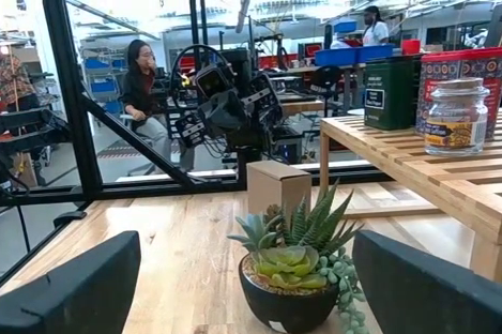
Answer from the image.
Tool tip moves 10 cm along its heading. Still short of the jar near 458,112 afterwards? yes
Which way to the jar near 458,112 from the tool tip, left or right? right
